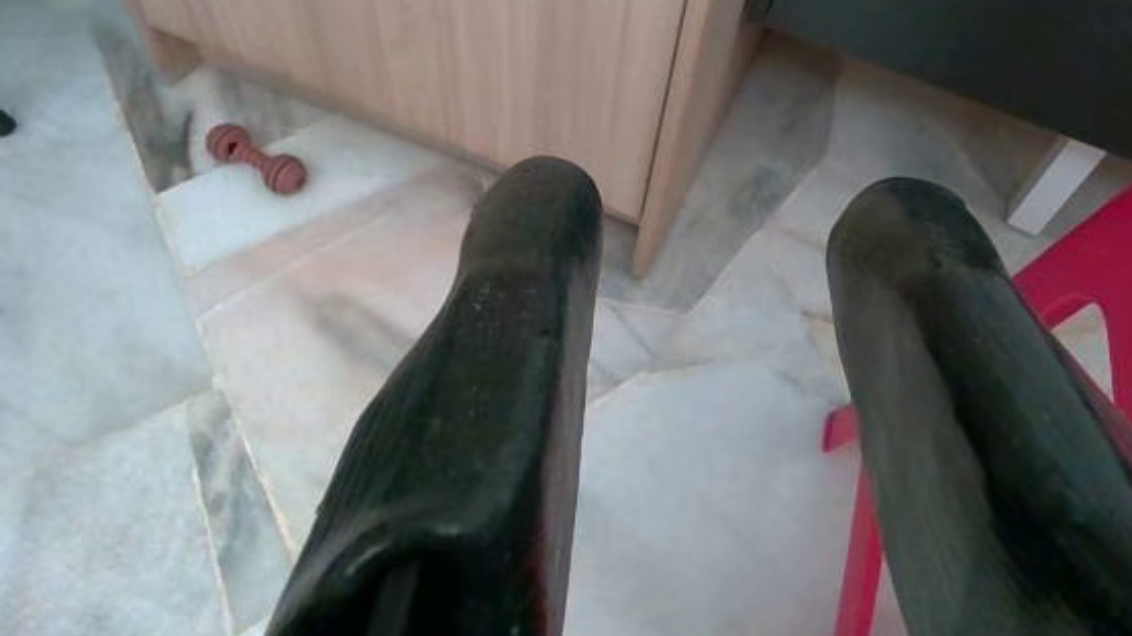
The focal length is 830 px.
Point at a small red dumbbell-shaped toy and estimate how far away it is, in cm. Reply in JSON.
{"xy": [229, 141], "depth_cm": 79.0}
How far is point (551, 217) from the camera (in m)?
0.092
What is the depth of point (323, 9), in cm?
68.7
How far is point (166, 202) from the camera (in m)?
0.769
